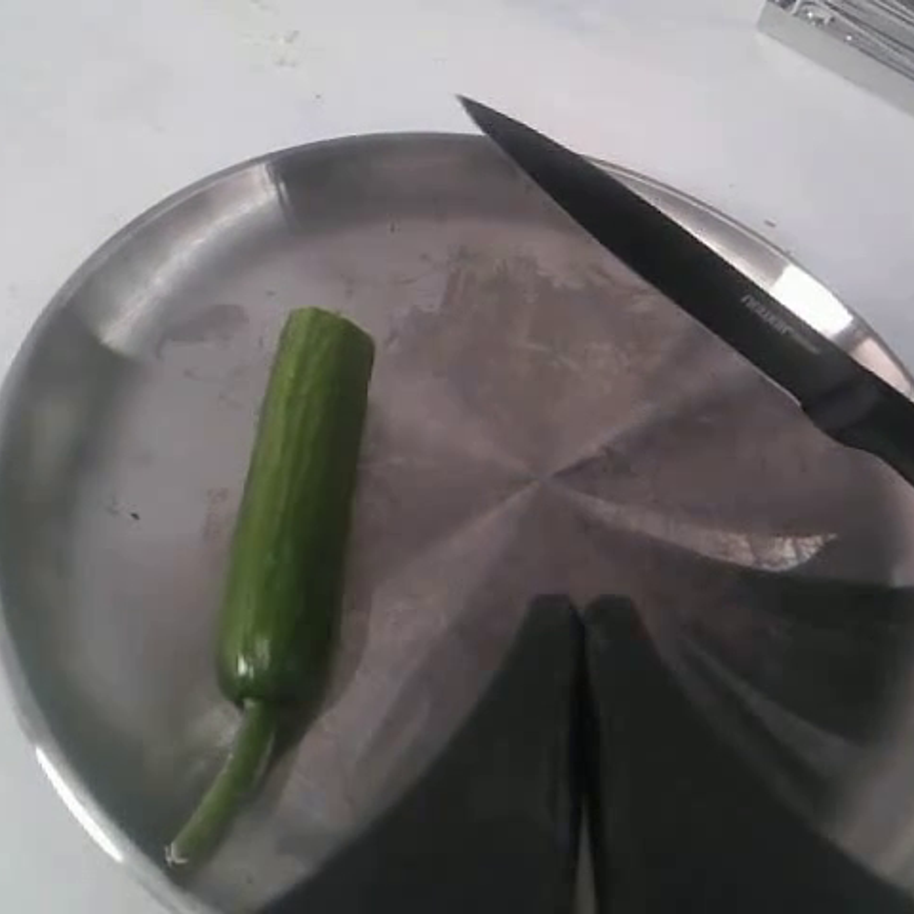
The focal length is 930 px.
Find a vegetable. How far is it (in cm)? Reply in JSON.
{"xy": [294, 503], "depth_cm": 20.9}
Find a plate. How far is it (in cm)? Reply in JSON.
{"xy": [75, 381], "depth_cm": 22.6}
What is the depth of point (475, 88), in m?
0.366
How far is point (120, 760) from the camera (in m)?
0.177
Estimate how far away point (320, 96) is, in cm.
33.5
